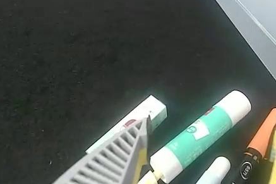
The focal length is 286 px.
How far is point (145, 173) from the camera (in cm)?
19.6
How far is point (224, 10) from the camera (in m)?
0.298
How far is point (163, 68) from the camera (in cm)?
25.3
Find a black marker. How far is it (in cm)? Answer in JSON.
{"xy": [248, 160], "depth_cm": 19.1}
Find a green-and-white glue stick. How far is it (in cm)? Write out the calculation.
Location: (201, 135)
Endpoints: (156, 173), (244, 95)
Apparent size = √((244 − 156)² + (173 − 95)²) = 118 px
Physical size ≈ 8.5 cm
Depth = focal length × physical size ÷ apparent size = 286 × 8.5 ÷ 118 = 20.6 cm
